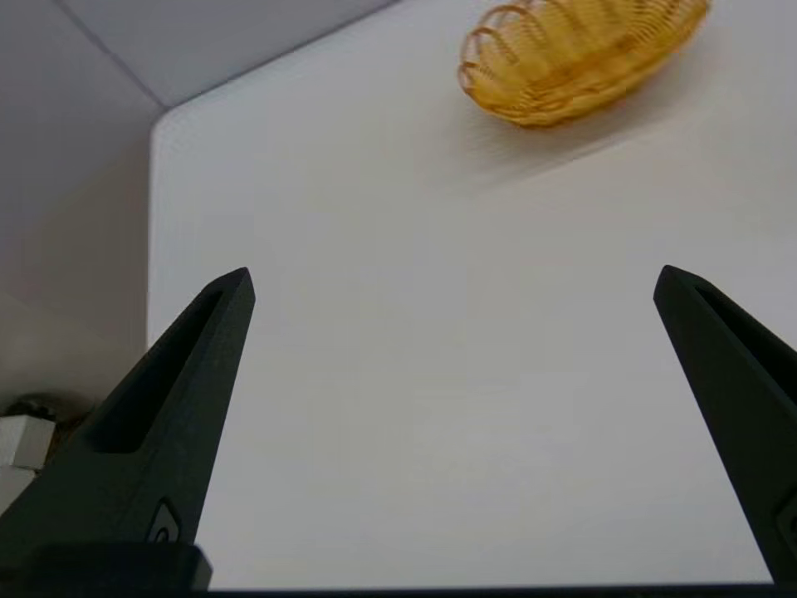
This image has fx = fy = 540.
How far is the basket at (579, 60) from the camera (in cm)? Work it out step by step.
Real span ≈ 14.1 cm
Edge pixels: (459, 63), (663, 63)
Span in the image = 663 - 459 = 204 px
Depth = focal length × real span / span in the image = 540 × 14.1 / 204 = 37.3 cm
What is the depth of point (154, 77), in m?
0.544
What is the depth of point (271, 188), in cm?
48.0
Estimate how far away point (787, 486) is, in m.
0.080
